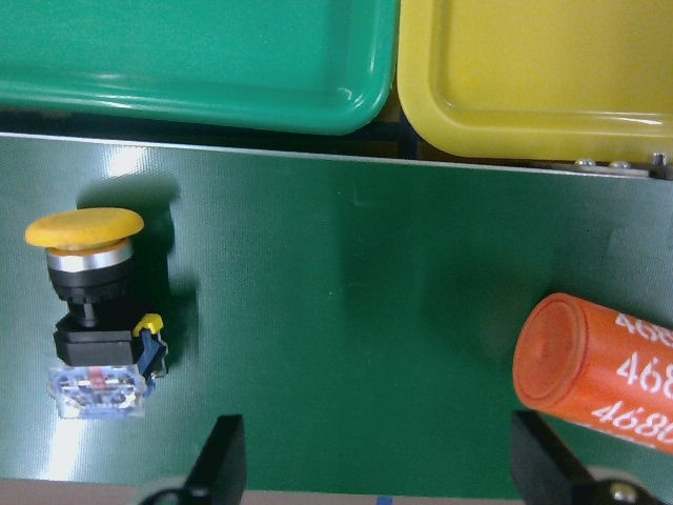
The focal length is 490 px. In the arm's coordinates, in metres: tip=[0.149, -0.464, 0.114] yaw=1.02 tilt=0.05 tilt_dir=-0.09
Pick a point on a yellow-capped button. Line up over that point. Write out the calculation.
Yellow-capped button: at (85, 228)
Spot straight below the gripper: (364, 369)
Gap right in the image ≈ -0.096 m
Gap up in the image ≈ 0.066 m
Image right, in the arm's axes = (cos(yaw), sin(yaw)) = (cos(1.02), sin(1.02)) = (0.523, 0.852)
Image up, in the arm's axes = (-sin(yaw), cos(yaw)) = (-0.852, 0.523)
Move = gap right * image right + gap up * image up = -0.096 * (0.523, 0.852) + 0.066 * (-0.852, 0.523) = (-0.106, -0.047) m
Goal = tip + move = (0.149, -0.464) + (-0.106, -0.047) = (0.043, -0.511) m
Distance to move = sqrt((-0.106)^2 + (-0.047)^2) = 0.116 m
Lined up before moving (within 0.02 m)? 0.116 >= 0.02, so no
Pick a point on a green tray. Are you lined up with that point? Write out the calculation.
Green tray: at (288, 65)
Spot straight below the gripper: (364, 369)
Gap right in the image ≈ -0.031 m
Gap up in the image ≈ 0.137 m
Image right, in the arm's axes = (cos(yaw), sin(yaw)) = (cos(1.02), sin(1.02)) = (0.523, 0.852)
Image up, in the arm's axes = (-sin(yaw), cos(yaw)) = (-0.852, 0.523)
Move = gap right * image right + gap up * image up = -0.031 * (0.523, 0.852) + 0.137 * (-0.852, 0.523) = (-0.133, 0.045) m
Goal = tip + move = (0.149, -0.464) + (-0.133, 0.045) = (0.016, -0.419) m
Distance to move = sqrt((-0.133)^2 + 0.045^2) = 0.140 m
Lined up (within 0.02 m)? 0.140 >= 0.02, so no
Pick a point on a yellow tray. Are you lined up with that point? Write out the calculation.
Yellow tray: at (536, 79)
Spot straight below the gripper: (364, 369)
Gap right in the image ≈ 0.095 m
Gap up in the image ≈ 0.128 m
Image right, in the arm's axes = (cos(yaw), sin(yaw)) = (cos(1.02), sin(1.02)) = (0.523, 0.852)
Image up, in the arm's axes = (-sin(yaw), cos(yaw)) = (-0.852, 0.523)
Move = gap right * image right + gap up * image up = 0.095 * (0.523, 0.852) + 0.128 * (-0.852, 0.523) = (-0.059, 0.148) m
Goal = tip + move = (0.149, -0.464) + (-0.059, 0.148) = (0.090, -0.316) m
Distance to move = sqrt((-0.059)^2 + 0.148^2) = 0.159 m
Lined up (within 0.02 m)? 0.159 >= 0.02, so no
